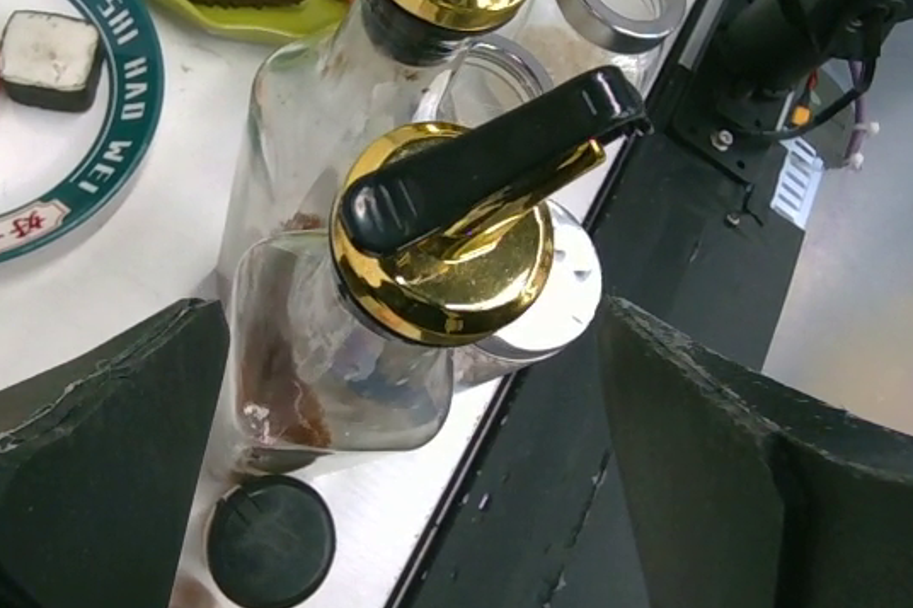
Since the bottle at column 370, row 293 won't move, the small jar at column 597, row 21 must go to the left in the image to meet it.
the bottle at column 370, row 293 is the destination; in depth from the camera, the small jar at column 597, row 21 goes closer
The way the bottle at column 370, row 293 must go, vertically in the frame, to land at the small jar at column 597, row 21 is up.
